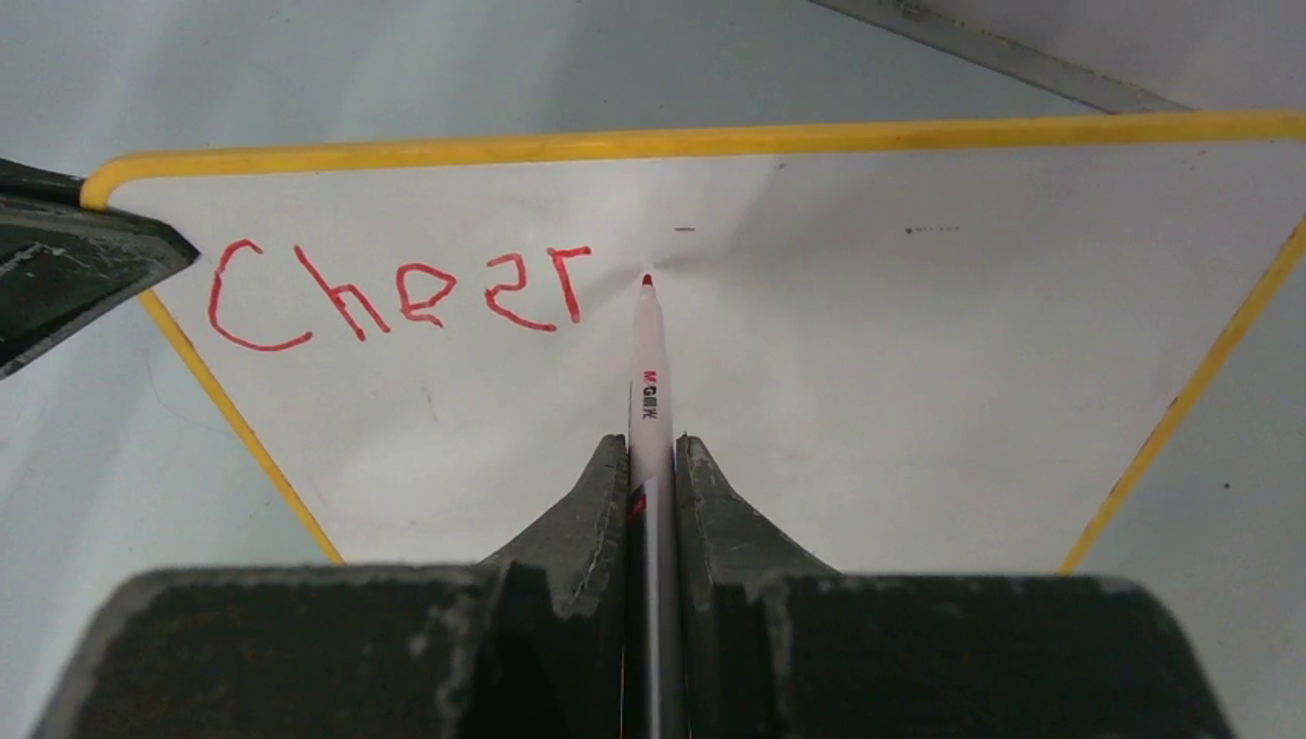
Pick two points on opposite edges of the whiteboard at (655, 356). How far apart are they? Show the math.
Physical size ≈ 34.4 cm
Edges: (197, 359), (1207, 354)
Apparent size = sqrt((1207 - 197)^2 + (359 - 354)^2) = 1010 px
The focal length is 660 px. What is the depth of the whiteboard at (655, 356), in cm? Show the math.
Depth = focal length * physical size / apparent size = 660 * 34.4 / 1010 = 22.5 cm
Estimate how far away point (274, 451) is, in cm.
26.5
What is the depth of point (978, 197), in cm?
18.0
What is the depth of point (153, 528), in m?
0.41
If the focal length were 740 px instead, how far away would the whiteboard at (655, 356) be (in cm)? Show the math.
Depth = focal length * physical size / apparent size = 740 * 34.4 / 1010 = 25.2 cm
